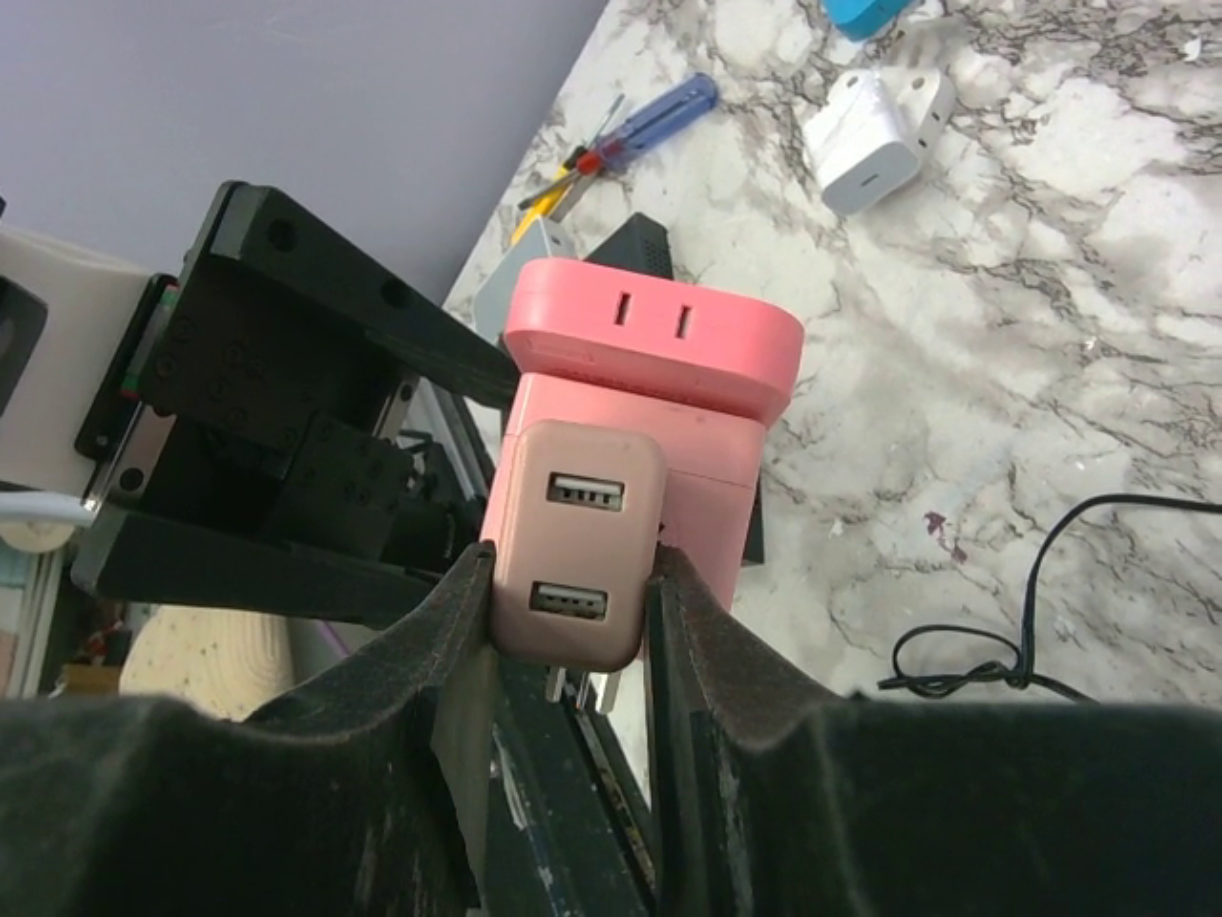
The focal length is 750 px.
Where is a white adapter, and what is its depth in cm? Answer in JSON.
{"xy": [881, 123], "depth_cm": 31.9}
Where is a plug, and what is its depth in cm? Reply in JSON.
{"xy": [587, 486], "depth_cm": 13.1}
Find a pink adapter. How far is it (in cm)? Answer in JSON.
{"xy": [684, 367], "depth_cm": 16.5}
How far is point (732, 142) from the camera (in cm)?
45.7
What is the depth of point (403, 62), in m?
0.633
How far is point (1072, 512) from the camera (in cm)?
25.4
